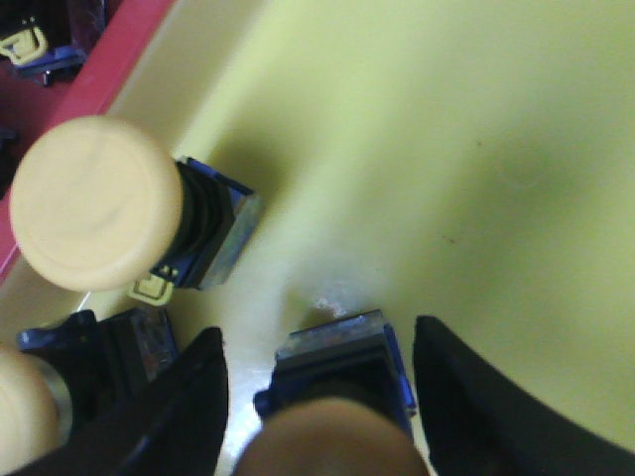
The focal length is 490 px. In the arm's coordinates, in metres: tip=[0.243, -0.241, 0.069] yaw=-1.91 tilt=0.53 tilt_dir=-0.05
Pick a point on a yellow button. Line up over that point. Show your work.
Yellow button: pixel (97, 192)
Going straight down, the gripper lands at: (327, 359)
Gap right in the image ≈ -0.045 m
Gap up in the image ≈ 0.038 m
Image right, in the arm's axes = (cos(yaw), sin(yaw)) = (cos(-1.91), sin(-1.91)) = (-0.333, -0.943)
Image up, in the arm's axes = (-sin(yaw), cos(yaw)) = (0.943, -0.333)
Move = gap right × image right + gap up × image up = -0.045 × (-0.333, -0.943) + 0.038 × (0.943, -0.333) = (0.051, 0.030) m
New position = tip + move = (0.243, -0.241) + (0.051, 0.030) = (0.294, -0.211) m
Distance to move = √(0.051² + 0.030²) = 0.059 m
Lined up before moving (within 0.02 m)? 0.059 ≥ 0.02, so no
